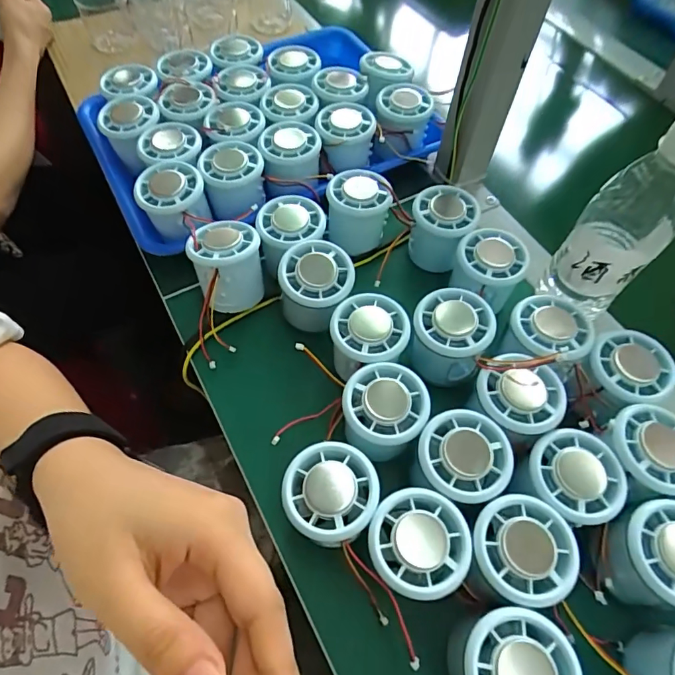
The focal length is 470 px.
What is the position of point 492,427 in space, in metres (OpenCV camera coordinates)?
(0.098, 0.056, 0.295)

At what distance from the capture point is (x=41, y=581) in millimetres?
276

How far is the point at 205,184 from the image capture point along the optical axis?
1.338 feet

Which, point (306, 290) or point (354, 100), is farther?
point (354, 100)

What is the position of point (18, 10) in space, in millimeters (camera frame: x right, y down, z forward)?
(-367, -376, 539)

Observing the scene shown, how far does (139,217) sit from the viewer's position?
1.362ft

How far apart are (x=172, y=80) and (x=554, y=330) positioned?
426mm

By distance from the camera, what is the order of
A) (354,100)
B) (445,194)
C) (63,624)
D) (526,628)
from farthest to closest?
(354,100) > (445,194) > (63,624) > (526,628)

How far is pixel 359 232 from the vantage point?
0.410 meters

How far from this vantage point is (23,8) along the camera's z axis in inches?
21.45

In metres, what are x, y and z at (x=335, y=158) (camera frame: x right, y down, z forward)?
(-0.002, -0.176, 0.461)

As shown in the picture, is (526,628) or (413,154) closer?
(526,628)

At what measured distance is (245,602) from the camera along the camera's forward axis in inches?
7.17

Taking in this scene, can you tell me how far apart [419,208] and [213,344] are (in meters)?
0.205

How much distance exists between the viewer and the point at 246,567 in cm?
18.7

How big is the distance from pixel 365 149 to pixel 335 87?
68 millimetres

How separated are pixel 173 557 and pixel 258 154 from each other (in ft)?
1.113

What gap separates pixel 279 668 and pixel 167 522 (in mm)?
69

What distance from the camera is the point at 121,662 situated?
31.3 cm

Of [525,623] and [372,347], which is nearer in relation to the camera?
[525,623]

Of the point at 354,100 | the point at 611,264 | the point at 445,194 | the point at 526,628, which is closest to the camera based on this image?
the point at 526,628

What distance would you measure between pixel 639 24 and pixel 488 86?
551 mm

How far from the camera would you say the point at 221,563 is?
18.7cm
